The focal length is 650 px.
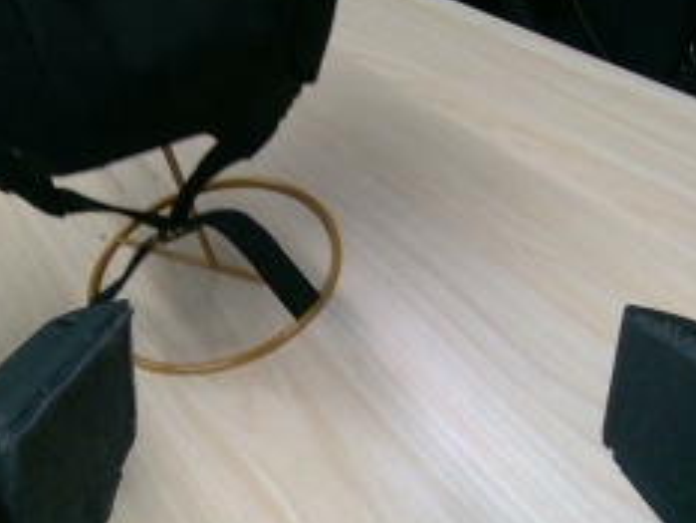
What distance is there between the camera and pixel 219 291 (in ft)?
1.276

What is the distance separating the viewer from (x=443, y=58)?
1.732 feet

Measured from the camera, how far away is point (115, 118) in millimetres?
221

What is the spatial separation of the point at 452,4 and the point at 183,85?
0.422 meters

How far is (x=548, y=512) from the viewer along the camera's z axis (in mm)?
275

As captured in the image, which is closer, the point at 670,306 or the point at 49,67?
the point at 49,67

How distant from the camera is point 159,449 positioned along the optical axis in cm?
31.9

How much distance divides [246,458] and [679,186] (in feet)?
0.963

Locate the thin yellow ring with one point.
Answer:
(216, 276)

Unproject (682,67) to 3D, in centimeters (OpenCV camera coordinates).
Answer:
(69.8, -40.5, 141.9)

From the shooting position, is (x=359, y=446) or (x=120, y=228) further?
(x=120, y=228)

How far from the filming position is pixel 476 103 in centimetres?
48.2

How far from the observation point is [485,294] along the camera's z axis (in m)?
0.359

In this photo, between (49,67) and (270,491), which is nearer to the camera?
(49,67)

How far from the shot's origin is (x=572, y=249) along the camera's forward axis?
0.373 metres

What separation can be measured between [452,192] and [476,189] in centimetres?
1.5

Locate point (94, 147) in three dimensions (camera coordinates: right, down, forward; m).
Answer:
(-0.090, -0.040, 0.226)

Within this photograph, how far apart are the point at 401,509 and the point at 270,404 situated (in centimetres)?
8.6
